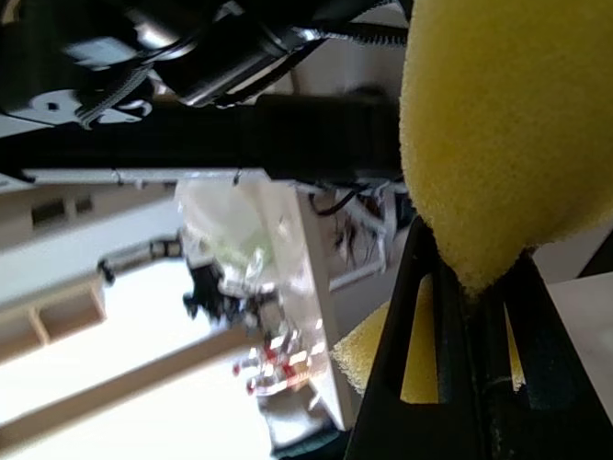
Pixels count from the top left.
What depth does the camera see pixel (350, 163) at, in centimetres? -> Along the camera's viewing axis, pixel (350, 163) is 50.8 centimetres out.
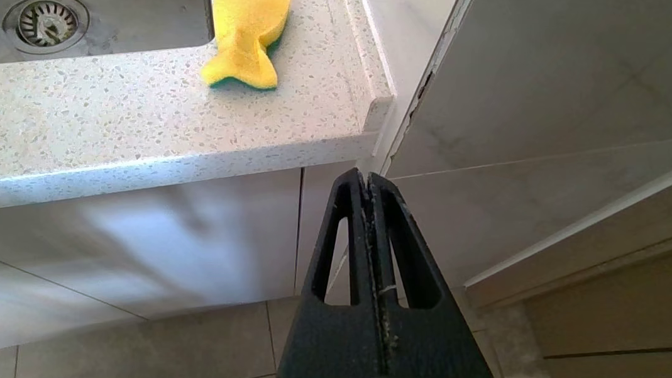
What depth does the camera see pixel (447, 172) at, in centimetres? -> Along the camera's viewing axis, pixel (447, 172) is 39.4 centimetres out.
